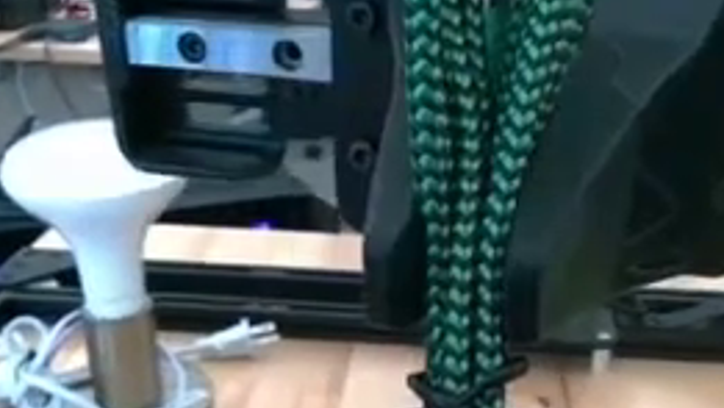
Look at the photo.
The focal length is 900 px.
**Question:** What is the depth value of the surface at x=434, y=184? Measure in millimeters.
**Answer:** Roughly 97 mm

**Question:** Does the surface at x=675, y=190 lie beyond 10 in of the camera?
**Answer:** No

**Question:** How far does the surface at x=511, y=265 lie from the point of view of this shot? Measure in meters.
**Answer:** Roughly 0.095 m

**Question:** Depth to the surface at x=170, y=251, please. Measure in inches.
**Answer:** Roughly 29.7 in

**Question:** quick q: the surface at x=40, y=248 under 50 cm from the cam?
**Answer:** No

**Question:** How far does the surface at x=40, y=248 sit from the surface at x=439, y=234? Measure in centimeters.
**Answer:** Roughly 66.3 cm

